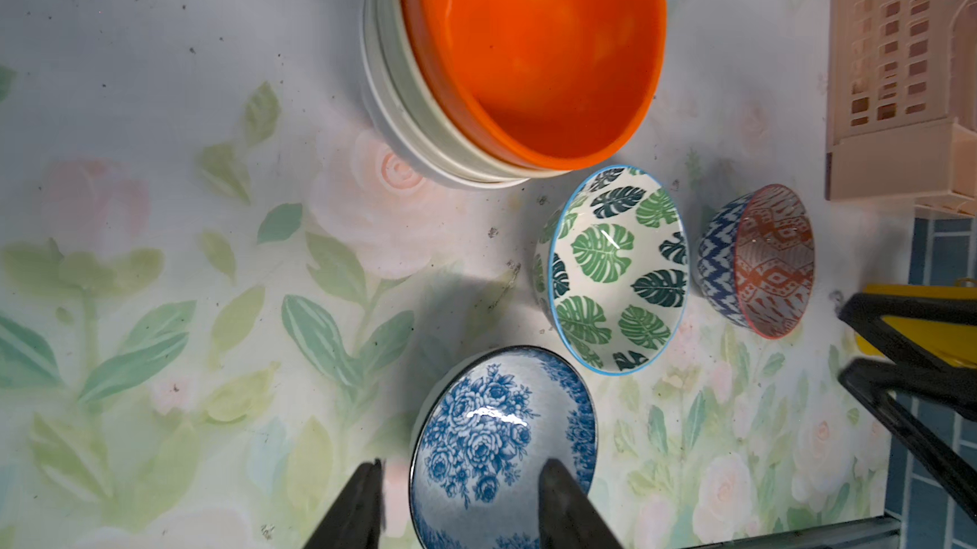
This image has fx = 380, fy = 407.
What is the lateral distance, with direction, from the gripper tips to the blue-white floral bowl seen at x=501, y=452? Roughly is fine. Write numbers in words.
twenty-seven millimetres to the right
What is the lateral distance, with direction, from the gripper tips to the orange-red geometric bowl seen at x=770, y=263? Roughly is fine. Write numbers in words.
two hundred eighty-seven millimetres to the right
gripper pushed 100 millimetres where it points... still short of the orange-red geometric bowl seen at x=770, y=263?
yes
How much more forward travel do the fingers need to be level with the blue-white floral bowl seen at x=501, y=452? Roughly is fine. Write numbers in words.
one hundred two millimetres
